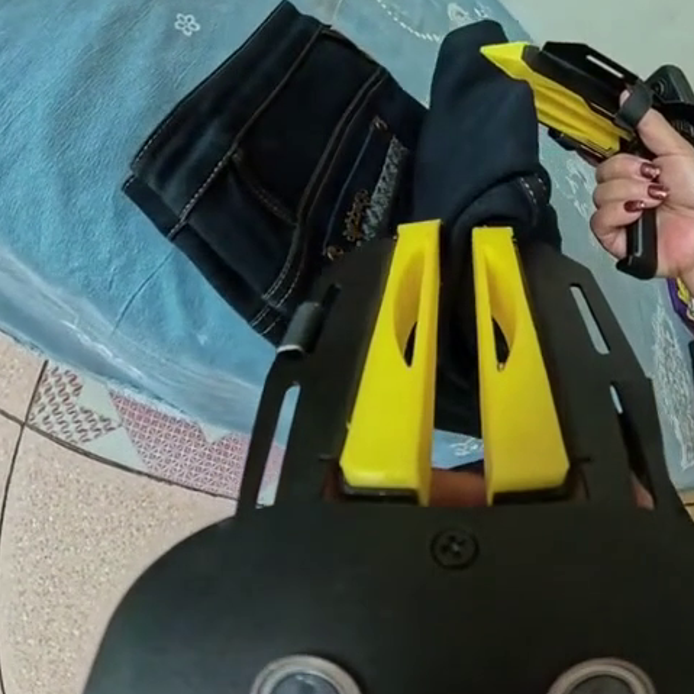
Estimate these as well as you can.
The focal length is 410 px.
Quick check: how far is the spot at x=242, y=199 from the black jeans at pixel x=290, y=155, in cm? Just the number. 8
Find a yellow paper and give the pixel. not in view
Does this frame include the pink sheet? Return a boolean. false
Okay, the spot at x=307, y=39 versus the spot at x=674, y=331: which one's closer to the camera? spot at x=307, y=39
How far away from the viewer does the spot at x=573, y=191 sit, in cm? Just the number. 80
